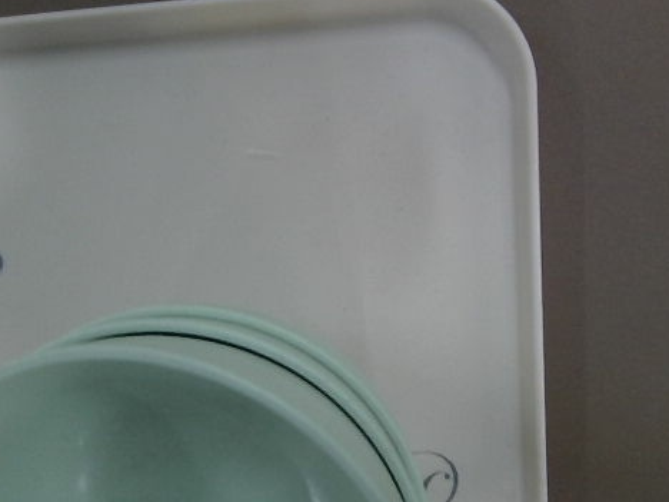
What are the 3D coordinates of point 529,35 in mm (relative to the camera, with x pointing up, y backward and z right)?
(69, -212, 63)

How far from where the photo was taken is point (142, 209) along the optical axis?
0.236 metres

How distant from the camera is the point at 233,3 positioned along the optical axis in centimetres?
21.7

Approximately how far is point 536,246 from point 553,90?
0.167ft

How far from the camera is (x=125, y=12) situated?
22.1 centimetres

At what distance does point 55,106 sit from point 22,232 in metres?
0.047

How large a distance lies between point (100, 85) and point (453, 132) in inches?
4.75

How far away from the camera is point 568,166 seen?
0.216m

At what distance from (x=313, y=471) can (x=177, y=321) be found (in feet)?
0.240

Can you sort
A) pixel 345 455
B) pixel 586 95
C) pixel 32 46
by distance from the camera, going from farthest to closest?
pixel 32 46 > pixel 586 95 > pixel 345 455

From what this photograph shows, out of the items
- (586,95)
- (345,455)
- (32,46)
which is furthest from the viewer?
(32,46)

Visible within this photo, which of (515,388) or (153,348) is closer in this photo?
(153,348)

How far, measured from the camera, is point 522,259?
0.220m

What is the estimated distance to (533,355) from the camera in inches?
8.75

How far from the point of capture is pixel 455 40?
0.700ft

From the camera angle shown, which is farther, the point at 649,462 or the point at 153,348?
the point at 649,462

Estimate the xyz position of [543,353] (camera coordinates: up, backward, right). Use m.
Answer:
(-0.036, -0.225, 0.073)

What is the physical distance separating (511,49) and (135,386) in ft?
0.511

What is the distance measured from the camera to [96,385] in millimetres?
197

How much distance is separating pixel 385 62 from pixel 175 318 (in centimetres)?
11.5

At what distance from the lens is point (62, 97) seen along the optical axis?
234mm

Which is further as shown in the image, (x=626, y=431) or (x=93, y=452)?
(x=626, y=431)

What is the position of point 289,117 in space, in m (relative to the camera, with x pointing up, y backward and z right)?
(0.045, -0.224, -0.015)
